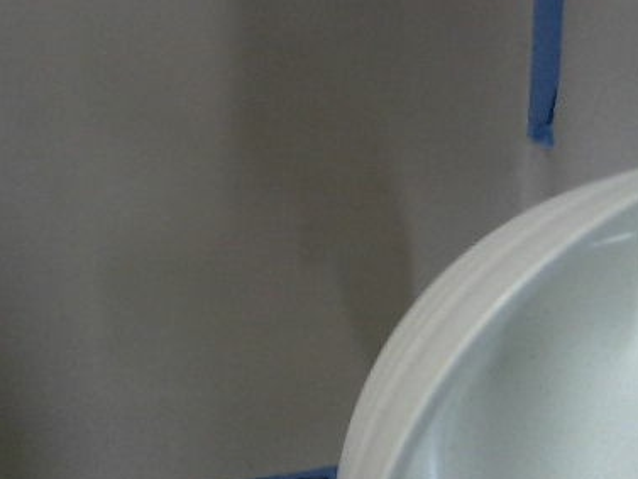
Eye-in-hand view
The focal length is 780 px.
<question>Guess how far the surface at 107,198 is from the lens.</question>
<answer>about 191 millimetres</answer>
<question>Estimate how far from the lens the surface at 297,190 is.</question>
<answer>about 206 millimetres</answer>
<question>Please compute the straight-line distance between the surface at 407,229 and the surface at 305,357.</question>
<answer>about 45 millimetres</answer>
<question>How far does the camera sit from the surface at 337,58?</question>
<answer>about 203 millimetres</answer>
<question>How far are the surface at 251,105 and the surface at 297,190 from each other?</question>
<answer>about 25 millimetres</answer>
